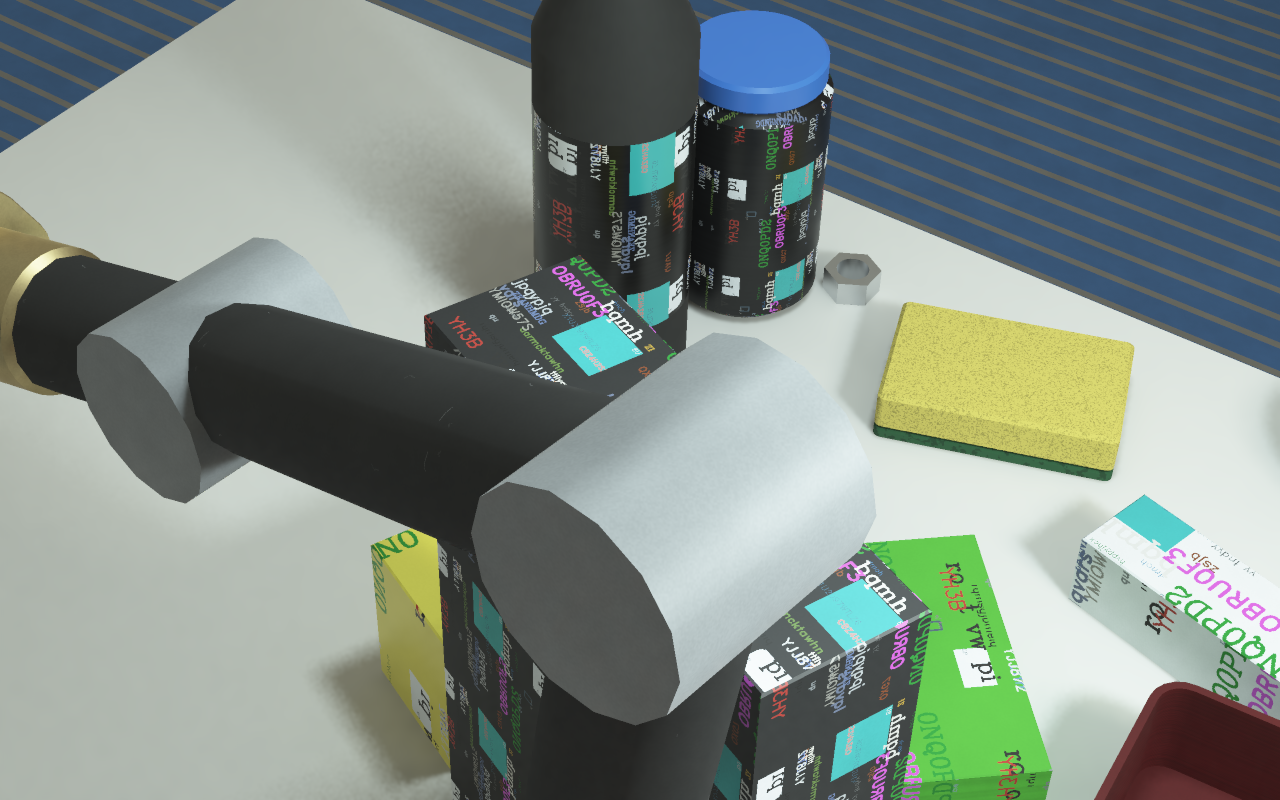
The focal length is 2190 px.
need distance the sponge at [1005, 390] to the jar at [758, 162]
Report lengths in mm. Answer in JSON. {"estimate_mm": 160}
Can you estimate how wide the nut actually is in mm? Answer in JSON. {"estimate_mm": 29}
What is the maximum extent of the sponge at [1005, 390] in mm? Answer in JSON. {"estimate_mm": 115}
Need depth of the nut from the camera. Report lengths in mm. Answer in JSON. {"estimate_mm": 1124}
